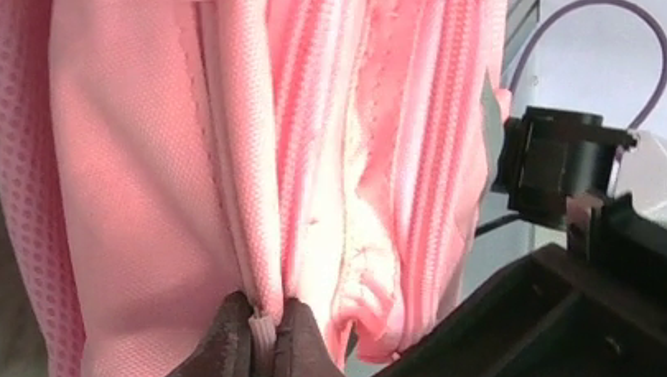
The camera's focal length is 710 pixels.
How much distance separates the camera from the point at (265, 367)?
About 10.1 centimeters.
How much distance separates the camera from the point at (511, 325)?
About 20.8 centimeters.
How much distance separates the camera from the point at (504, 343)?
About 20.4 centimeters.
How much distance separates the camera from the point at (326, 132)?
About 14.0 centimeters.
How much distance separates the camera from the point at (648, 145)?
About 50.6 centimeters.
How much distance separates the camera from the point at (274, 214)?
About 12.9 centimeters.
